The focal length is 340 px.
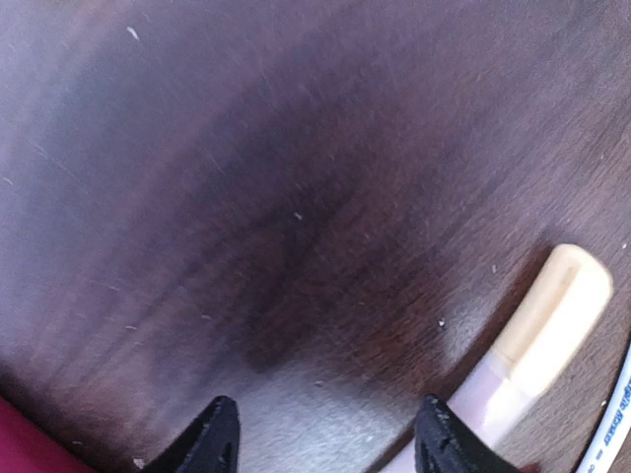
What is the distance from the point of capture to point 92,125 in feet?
0.37

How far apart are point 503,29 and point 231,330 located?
0.14m

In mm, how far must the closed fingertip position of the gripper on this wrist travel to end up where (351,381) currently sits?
14

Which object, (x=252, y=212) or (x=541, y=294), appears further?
(x=252, y=212)

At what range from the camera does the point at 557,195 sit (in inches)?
3.49

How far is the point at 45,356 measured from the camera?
0.12 metres

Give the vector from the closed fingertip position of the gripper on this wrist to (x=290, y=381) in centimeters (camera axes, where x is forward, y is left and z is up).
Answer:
(1.2, 1.2, 0.5)

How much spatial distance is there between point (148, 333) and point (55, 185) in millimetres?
80

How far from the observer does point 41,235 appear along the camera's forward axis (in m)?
0.12

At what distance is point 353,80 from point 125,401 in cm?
15.6

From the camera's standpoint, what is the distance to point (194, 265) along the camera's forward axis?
107mm

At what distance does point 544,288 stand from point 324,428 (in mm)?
85

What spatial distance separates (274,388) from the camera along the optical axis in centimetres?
10.6

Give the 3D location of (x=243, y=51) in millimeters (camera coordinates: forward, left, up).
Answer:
(101, 27, 63)

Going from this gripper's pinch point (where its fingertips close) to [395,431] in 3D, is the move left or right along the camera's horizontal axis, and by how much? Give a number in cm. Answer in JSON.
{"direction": "right", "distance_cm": 2.4}

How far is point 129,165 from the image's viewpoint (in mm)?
110

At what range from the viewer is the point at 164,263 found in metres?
0.11

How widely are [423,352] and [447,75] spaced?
0.09 m

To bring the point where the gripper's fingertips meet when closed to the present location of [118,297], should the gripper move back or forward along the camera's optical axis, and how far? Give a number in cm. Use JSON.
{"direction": "forward", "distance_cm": 2.1}

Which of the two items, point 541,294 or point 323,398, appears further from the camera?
point 323,398

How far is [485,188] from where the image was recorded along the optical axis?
92 millimetres

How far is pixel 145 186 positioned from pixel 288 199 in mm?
54

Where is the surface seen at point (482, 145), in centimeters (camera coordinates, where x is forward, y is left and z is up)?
(9.2, -5.0, 2.7)

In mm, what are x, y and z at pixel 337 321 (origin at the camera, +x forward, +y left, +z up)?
(101, -5, -27)
